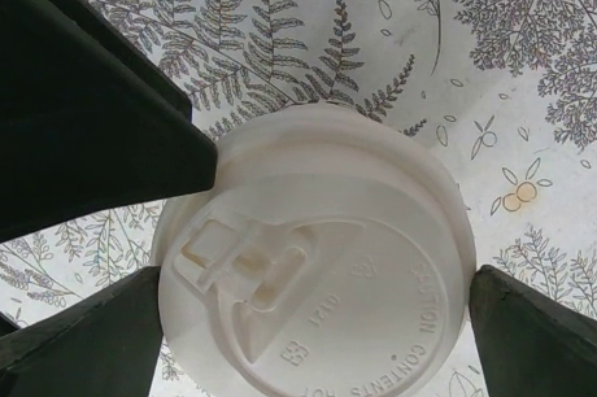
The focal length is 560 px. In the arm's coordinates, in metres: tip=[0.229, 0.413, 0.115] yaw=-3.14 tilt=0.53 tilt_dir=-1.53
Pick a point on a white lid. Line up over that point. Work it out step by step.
White lid: pixel (316, 256)
Going straight down, the gripper lands at: (316, 269)
Error right in the picture ≈ 0.001 m
Error up in the picture ≈ 0.009 m
Picture right, in the arm's axes = (cos(yaw), sin(yaw)) = (cos(-3.14), sin(-3.14)) = (-1.000, -0.002)
Picture up, in the arm's axes = (-sin(yaw), cos(yaw)) = (0.002, -1.000)
Move = error right × picture right + error up × picture up = 0.001 × (-1.000, -0.002) + 0.009 × (0.002, -1.000) = (-0.001, -0.009) m
Goal = tip + move = (0.229, 0.413) + (-0.001, -0.009) = (0.228, 0.404) m
Distance to move = √((-0.001)² + (-0.009)²) = 0.009 m
Already lined up (within 0.02 m)? 0.009 < 0.02, so yes
